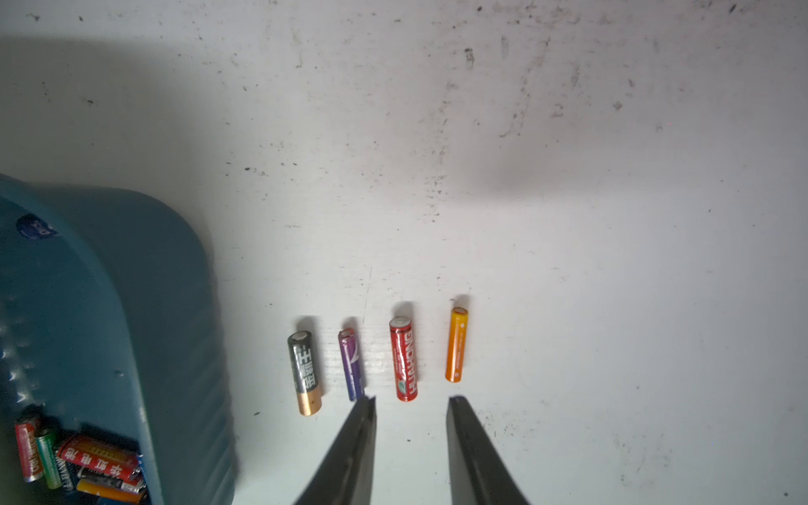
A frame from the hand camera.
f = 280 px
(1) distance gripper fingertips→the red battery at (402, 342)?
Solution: I'd put it at 7.0 cm.
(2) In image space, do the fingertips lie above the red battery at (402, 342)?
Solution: No.
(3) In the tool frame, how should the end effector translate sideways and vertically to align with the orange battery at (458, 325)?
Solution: Aligning the claw with the orange battery at (458, 325) in the tool frame takes 3.0 cm to the right and 2.2 cm down.
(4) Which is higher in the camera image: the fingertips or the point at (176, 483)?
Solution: In the camera image, the fingertips appear higher than the point at (176, 483).
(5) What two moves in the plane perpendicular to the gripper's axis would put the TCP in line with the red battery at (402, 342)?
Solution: To line the gripper up with the red battery at (402, 342) in its own frame, it should move 0.3 cm to the left and 3.0 cm down.
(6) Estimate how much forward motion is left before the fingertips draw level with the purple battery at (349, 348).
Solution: The purple battery at (349, 348) is 6.5 cm ahead.
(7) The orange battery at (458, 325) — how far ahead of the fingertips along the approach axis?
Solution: Close to 6.8 cm.
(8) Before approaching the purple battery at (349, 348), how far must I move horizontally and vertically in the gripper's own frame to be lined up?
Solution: The gripper should go 3.5 cm to the left and 3.7 cm down.
